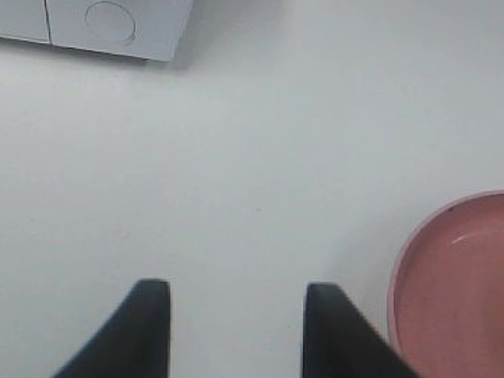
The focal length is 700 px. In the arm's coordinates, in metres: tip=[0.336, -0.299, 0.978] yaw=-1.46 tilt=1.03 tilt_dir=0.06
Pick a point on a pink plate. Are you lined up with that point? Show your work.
Pink plate: pixel (460, 321)
Where the gripper would land, going straight down: below the picture
Gap right in the picture ≈ 0.148 m
Gap up in the picture ≈ 0.115 m
Picture right, in the arm's axes = (cos(yaw), sin(yaw)) = (cos(-1.46), sin(-1.46)) = (0.111, -0.994)
Picture up, in the arm's axes = (-sin(yaw), cos(yaw)) = (0.994, 0.111)
Move = gap right × picture right + gap up × picture up = 0.148 × (0.111, -0.994) + 0.115 × (0.994, 0.111) = (0.131, -0.134) m
Target = tip + move = (0.336, -0.299) + (0.131, -0.134) = (0.467, -0.433) m
Length of the move = √(0.131² + (-0.134)²) = 0.187 m
Lined up (within 0.02 m)? 0.187 ≥ 0.02, so no
